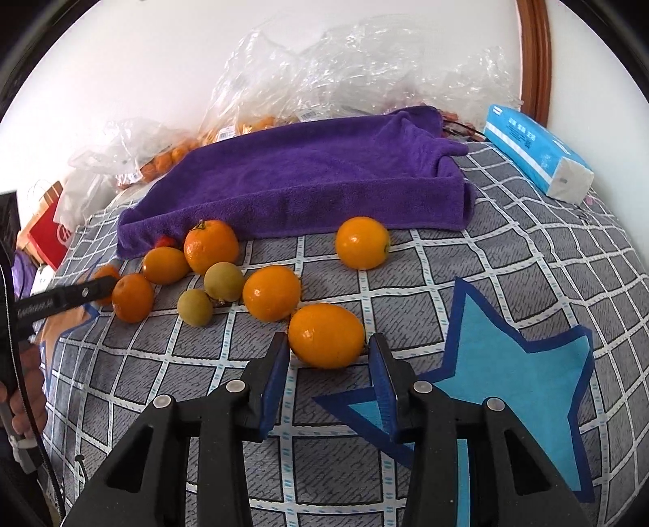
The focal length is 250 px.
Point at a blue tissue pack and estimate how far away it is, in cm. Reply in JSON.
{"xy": [503, 129], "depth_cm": 22.5}
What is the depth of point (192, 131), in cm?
42.7
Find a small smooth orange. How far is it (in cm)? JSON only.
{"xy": [325, 333], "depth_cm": 10.5}
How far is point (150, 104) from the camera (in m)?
0.374
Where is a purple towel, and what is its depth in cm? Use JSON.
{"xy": [303, 178], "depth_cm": 24.9}
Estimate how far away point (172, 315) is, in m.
0.155
